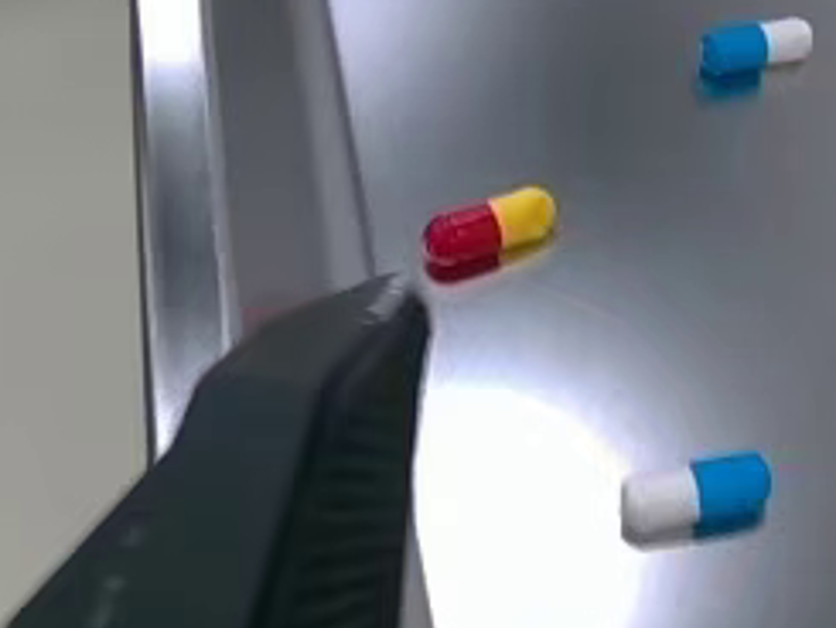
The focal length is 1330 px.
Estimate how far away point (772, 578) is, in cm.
17.0
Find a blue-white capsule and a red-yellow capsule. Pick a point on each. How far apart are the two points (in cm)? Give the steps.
Blue-white capsule: at (697, 500), depth ≈ 17.0 cm
Red-yellow capsule: at (489, 230), depth ≈ 19.3 cm
Gap across the image ≈ 4.5 cm
Depth gap = 19.3 - 17.0 = 2.3 cm
Distance = sqrt(gap across the image^2 + depth gap^2) = sqrt(4.5^2 + 2.3^2) = 5.1 cm
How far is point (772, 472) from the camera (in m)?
0.18
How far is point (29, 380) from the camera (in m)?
0.18
